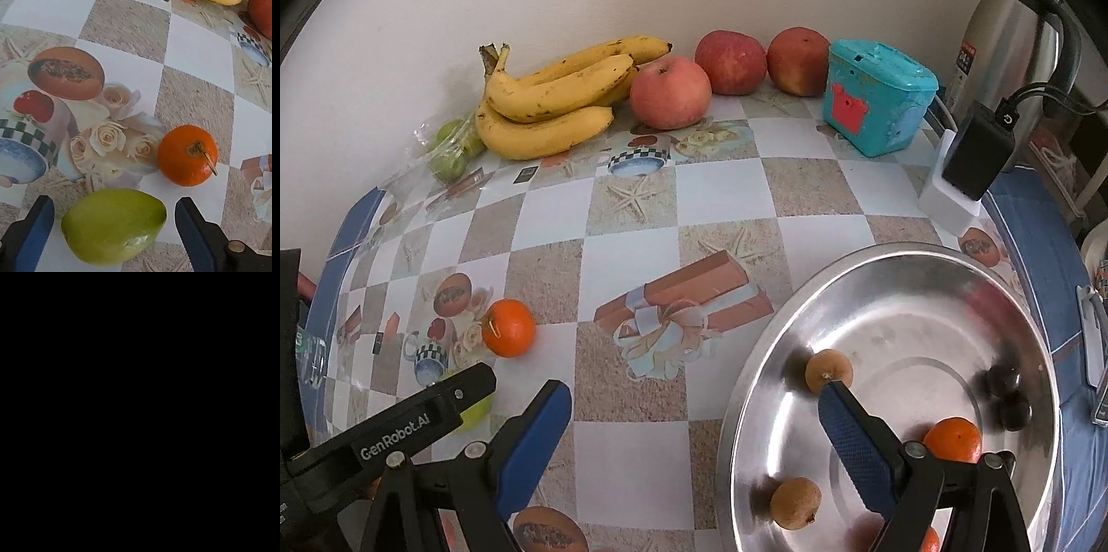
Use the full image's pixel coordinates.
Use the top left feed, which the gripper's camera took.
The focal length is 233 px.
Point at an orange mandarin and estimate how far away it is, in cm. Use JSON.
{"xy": [187, 156], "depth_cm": 12.2}
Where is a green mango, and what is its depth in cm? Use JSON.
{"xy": [114, 225], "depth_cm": 10.1}
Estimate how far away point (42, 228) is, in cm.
9.4
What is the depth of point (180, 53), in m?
0.175
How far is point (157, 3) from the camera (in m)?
0.189
